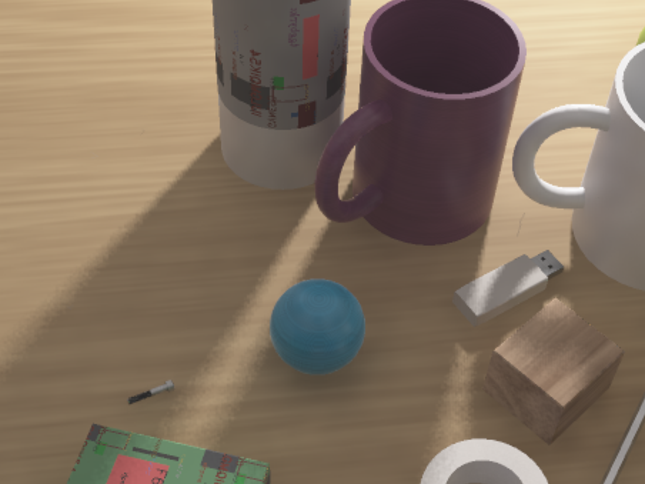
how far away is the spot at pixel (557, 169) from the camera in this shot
Maybe 0.547 m.

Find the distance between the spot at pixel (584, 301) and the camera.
Looks like 0.495 m.

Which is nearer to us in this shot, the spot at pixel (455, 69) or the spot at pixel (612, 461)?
The spot at pixel (612, 461) is the nearer one.

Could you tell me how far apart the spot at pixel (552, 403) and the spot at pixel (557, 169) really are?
It comes to 0.158 m.

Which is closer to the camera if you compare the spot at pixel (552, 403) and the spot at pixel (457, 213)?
Going with the spot at pixel (552, 403).

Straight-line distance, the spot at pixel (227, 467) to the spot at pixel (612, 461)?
Around 0.156 m, point to point.

